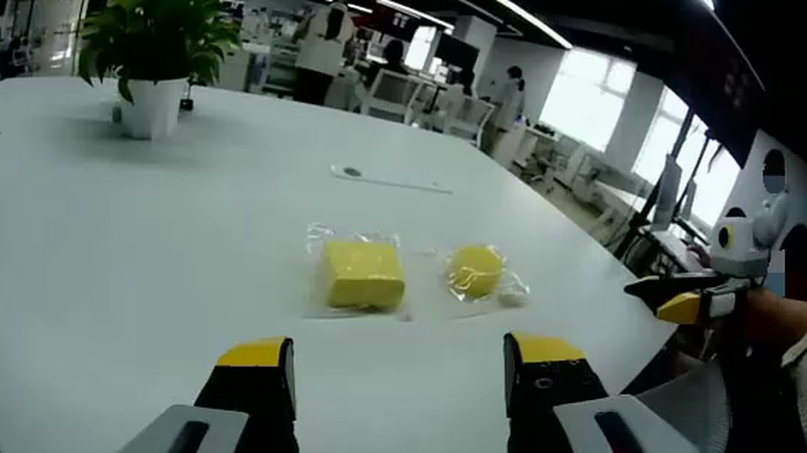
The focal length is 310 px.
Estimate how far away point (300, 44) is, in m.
2.554
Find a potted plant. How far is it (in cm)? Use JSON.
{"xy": [162, 40], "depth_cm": 38.5}
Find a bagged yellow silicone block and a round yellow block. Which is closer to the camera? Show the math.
Bagged yellow silicone block: at (363, 276), depth ≈ 32.7 cm
Round yellow block: at (474, 274), depth ≈ 41.3 cm
Compare the depths: 32.7 < 41.3
Closer to the camera: bagged yellow silicone block
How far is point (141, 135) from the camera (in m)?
0.470
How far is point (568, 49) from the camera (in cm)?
500.1
